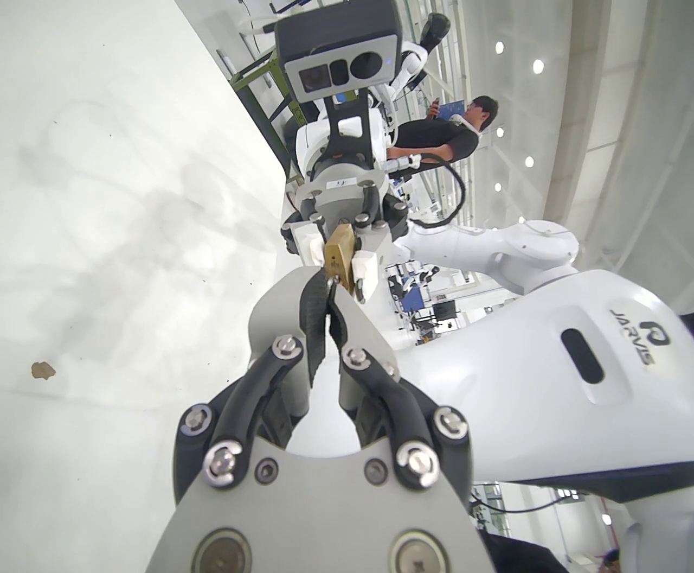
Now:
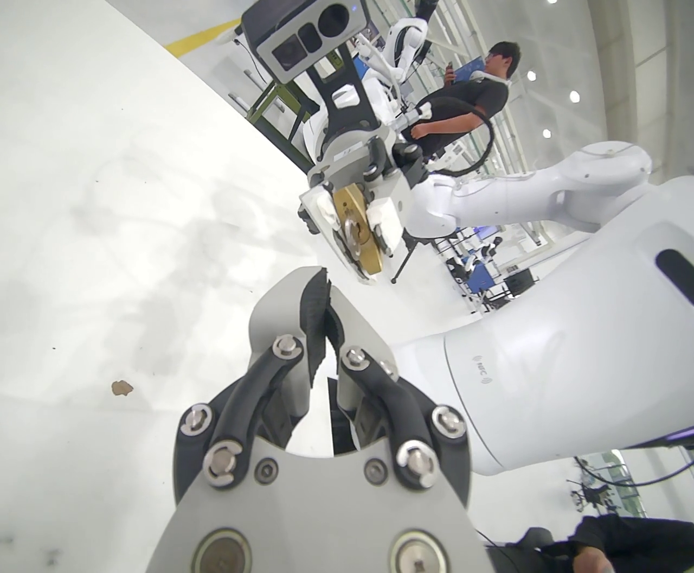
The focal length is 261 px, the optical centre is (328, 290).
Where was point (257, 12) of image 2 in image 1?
[295, 30]
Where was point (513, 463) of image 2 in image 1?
hidden
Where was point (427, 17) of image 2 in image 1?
[429, 49]
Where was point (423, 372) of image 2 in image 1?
hidden
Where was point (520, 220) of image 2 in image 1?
[462, 267]
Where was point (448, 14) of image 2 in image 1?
[447, 50]
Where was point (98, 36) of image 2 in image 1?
out of view
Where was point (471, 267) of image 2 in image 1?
[408, 288]
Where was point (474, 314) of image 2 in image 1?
[401, 331]
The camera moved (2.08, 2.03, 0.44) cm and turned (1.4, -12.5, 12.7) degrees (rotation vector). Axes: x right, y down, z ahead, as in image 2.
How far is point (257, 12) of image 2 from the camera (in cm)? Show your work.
Same point in image 1: (295, 30)
Lens distortion: too large to triangulate
Depth by eye ~ 13.2 cm
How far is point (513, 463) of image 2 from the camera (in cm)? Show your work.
Same point in image 1: hidden, so can't triangulate
Depth by eye ~ 32.5 cm
